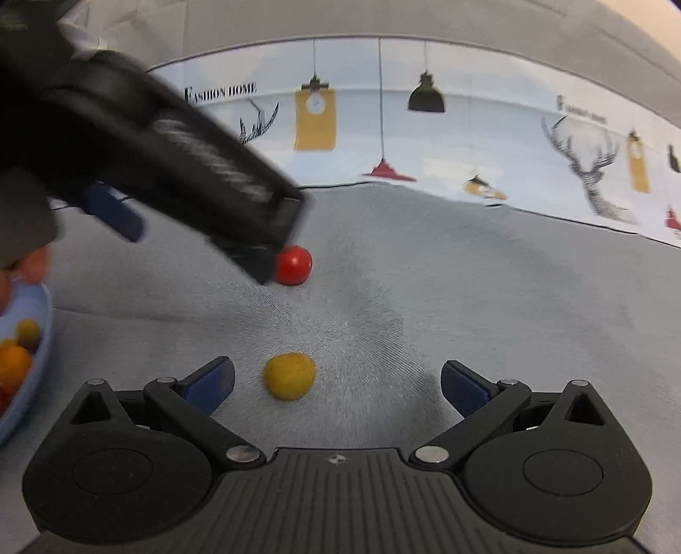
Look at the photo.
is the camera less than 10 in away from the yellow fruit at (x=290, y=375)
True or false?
true
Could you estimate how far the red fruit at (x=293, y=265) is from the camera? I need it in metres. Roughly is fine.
The depth is 0.23 m.
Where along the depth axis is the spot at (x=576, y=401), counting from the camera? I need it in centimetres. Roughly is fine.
Estimated at 7 cm.
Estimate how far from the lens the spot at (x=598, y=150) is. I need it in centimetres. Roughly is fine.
The camera is 40 cm from the spot at (x=598, y=150).
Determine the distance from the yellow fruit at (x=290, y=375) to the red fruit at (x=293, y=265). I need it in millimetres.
Looks like 94 mm.
